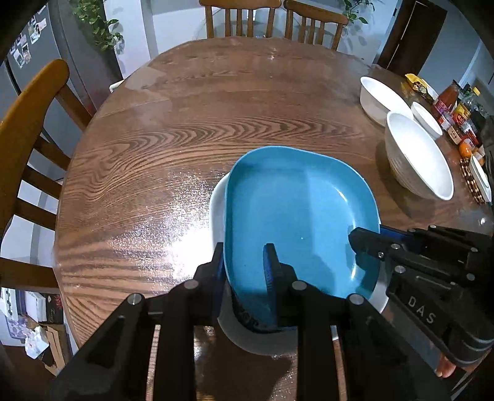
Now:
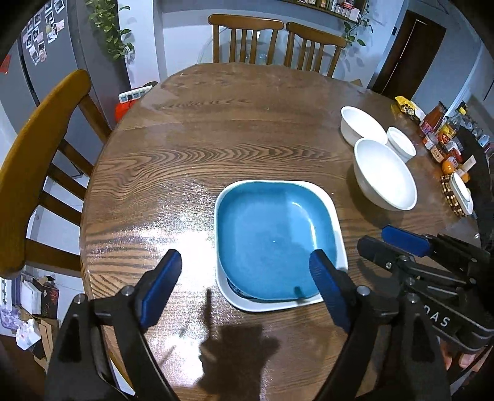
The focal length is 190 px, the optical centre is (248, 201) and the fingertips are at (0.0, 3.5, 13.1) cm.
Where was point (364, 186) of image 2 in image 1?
[401, 168]
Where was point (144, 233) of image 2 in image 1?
[121, 245]
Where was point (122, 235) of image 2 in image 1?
[96, 247]
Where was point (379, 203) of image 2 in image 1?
[416, 189]
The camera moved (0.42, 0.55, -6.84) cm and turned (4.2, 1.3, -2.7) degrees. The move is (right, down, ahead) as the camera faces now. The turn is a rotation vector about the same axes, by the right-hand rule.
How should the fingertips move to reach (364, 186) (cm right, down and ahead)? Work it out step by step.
In image 1: (401, 168)
Lens distortion: too large to triangulate
Depth by eye ≈ 23.0 cm
Right of the camera ≈ 16.4 cm
Down from the camera ≈ -2.1 cm
From the fingertips = (right, down, depth) - fingertips = (16.4, -2.1, 23.0) - (0.0, 3.5, 13.1) = (16.4, -5.6, 9.9) cm
Between the fingers? no
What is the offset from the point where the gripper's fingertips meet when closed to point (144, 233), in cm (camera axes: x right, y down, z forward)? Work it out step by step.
In image 1: (121, 245)
Lens distortion: too large to triangulate
Depth by eye ≈ 20.4 cm
Right of the camera ≈ -12.6 cm
Down from the camera ≈ 3.9 cm
From the fingertips = (right, down, depth) - fingertips = (-12.6, 3.9, 20.4) - (0.0, 3.5, 13.1) = (-12.6, 0.4, 7.3) cm
Between the fingers? no
